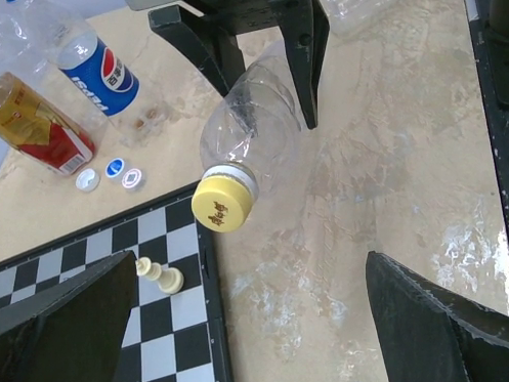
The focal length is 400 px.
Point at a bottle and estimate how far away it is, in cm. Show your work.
Pixel: (4, 102)
Endpoints: (2, 138), (37, 93)
Apparent size = √((37 − 2)² + (138 − 93)²) = 57 px
True size ≈ 6.9 cm
Depth = focal length × true size / apparent size = 400 × 6.9 / 57 = 48.4 cm
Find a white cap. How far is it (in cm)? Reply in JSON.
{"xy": [88, 178], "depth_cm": 53.9}
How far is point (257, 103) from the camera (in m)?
0.234
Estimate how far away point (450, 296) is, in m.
0.099
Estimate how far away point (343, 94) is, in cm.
46.0
